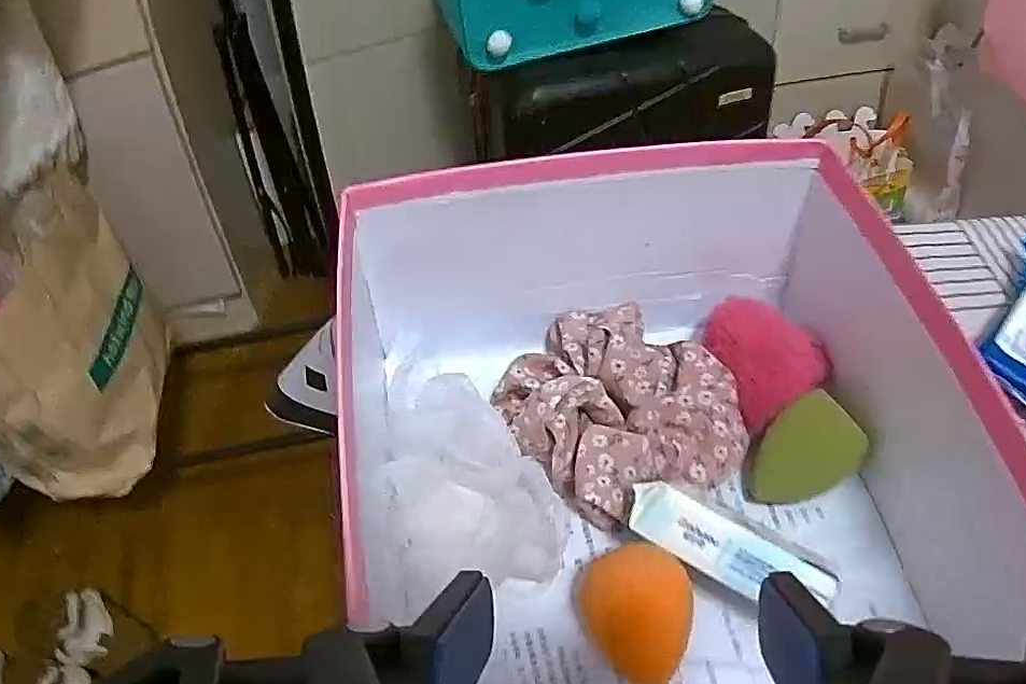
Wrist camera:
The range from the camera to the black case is 828mm.
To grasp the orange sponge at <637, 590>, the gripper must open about 44mm.
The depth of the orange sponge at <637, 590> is 267mm.
